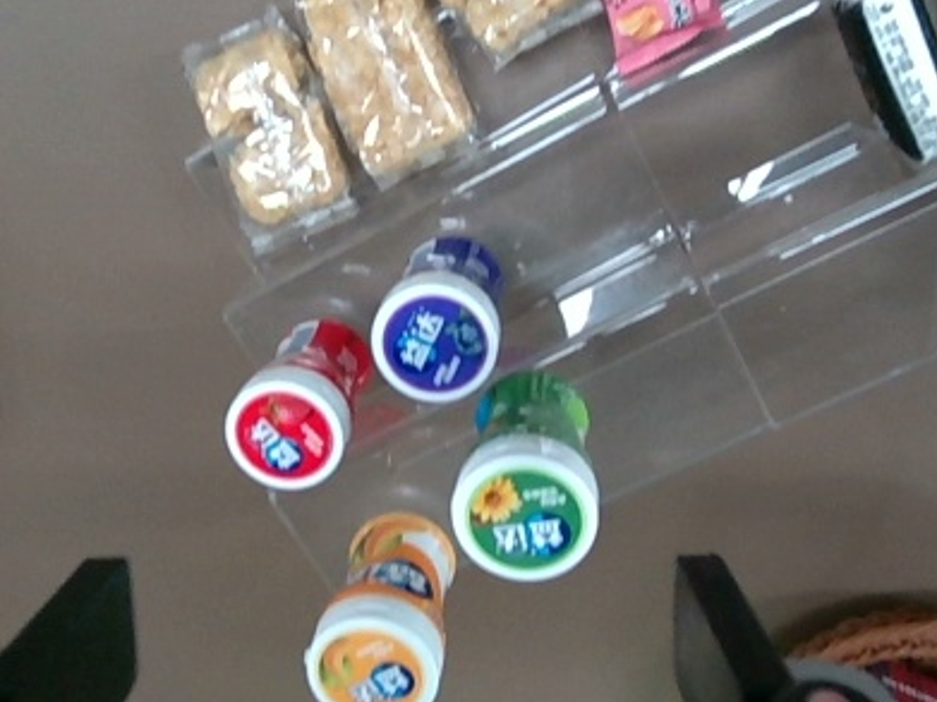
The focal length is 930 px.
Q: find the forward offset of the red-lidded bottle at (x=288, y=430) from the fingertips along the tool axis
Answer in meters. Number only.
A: 0.253
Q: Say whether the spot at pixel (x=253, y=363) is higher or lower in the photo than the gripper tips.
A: Higher.
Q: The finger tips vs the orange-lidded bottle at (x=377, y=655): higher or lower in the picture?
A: Higher.
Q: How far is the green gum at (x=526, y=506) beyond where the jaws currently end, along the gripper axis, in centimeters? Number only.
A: 18.3
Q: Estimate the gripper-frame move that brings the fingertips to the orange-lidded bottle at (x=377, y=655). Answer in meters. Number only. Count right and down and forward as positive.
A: -0.029, 0.136, 0.197
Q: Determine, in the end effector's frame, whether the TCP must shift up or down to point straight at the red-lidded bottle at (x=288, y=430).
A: down
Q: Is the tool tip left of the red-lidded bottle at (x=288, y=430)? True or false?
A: False.
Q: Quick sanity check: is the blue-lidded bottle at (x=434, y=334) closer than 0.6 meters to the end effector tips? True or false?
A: True.
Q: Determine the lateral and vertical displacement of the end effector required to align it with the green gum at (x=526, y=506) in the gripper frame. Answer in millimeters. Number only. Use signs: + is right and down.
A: 29, 67
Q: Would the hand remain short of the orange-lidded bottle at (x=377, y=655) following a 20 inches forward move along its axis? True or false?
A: False.
